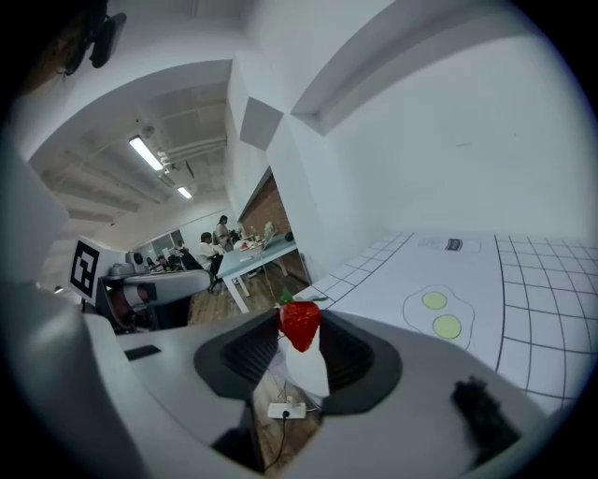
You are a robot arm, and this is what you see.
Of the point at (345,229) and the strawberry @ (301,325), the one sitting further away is the point at (345,229).
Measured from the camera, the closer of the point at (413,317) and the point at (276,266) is the point at (413,317).
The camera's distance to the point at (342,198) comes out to 75.0 centimeters.
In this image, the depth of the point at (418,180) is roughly 40.5 centimeters.
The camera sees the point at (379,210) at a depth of 59.5 centimeters.
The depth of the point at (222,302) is 210.4 centimeters.
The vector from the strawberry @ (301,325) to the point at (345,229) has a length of 72.5 centimeters.
